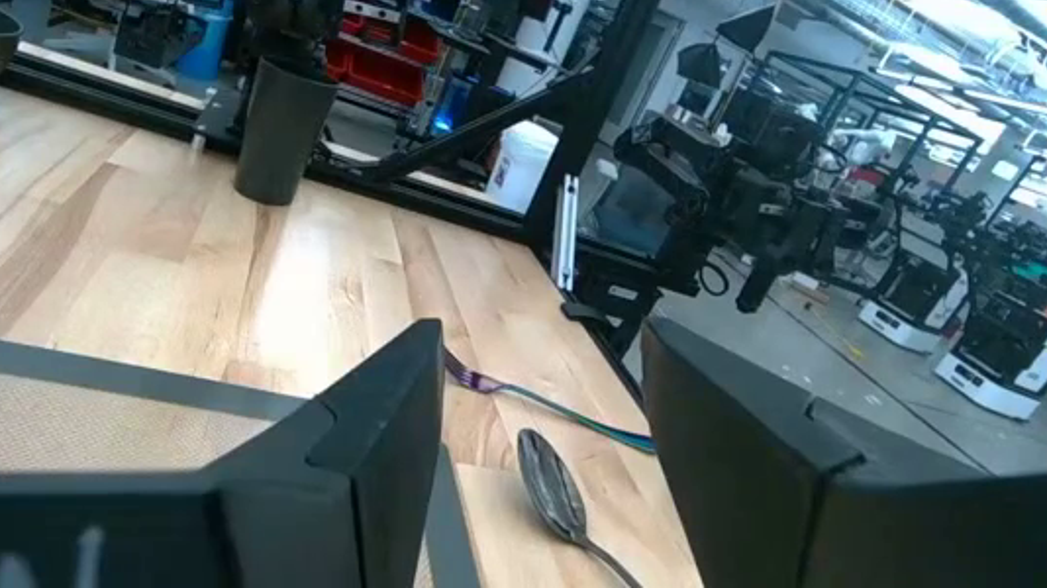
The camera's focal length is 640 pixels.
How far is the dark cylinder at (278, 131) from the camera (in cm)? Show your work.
Physical span ≈ 6.6 cm
Edge pixels: (246, 121), (314, 144)
Span in pixels = √((314 - 246)² + (144 - 121)²) = 72 px
Depth = focal length × physical span / span in pixels = 640 × 6.6 / 72 = 58.7 cm
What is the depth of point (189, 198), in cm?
56.2
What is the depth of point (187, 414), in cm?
33.2
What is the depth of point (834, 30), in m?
4.547
